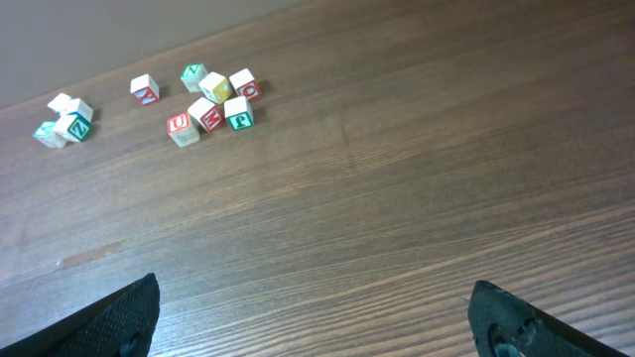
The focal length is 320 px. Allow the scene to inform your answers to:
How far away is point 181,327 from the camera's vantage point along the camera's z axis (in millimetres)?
314

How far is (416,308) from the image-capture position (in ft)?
0.927

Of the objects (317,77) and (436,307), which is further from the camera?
(317,77)

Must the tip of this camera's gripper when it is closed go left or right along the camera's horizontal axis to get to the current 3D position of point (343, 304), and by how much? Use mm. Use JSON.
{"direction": "right", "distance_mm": 27}

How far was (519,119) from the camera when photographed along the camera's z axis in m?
0.363

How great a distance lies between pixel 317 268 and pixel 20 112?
625mm

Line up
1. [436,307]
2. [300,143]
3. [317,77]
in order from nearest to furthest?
[436,307] < [300,143] < [317,77]

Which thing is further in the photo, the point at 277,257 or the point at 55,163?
the point at 55,163

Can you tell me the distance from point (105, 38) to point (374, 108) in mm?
480

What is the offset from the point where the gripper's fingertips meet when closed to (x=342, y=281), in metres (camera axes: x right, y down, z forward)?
(0.027, 0.064, 0.213)

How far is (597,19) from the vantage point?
0.420 meters

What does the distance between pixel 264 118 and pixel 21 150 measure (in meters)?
0.413

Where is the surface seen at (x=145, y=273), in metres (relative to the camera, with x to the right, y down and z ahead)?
(-0.187, 0.106, 0.354)

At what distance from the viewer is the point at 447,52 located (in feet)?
1.449

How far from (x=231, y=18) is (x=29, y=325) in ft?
1.729

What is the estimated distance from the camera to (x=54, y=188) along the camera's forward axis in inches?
17.81

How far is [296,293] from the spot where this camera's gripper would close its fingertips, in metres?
0.230

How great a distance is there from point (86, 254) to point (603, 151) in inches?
22.92

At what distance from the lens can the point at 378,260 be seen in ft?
1.020

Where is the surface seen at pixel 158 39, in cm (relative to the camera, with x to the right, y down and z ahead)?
(-28.0, -24.7, 57.1)

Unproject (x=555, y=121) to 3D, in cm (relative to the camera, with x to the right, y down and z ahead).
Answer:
(26.6, -6.2, 35.2)

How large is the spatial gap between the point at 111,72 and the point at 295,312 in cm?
55.1

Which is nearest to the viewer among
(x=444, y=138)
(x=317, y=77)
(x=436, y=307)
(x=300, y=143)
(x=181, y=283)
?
(x=436, y=307)

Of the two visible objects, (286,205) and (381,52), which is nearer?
(286,205)

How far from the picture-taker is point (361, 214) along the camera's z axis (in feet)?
1.115

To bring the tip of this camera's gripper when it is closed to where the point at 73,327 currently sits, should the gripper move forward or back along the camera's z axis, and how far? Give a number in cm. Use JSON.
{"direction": "back", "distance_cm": 3.1}

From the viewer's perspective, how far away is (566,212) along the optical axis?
299 millimetres
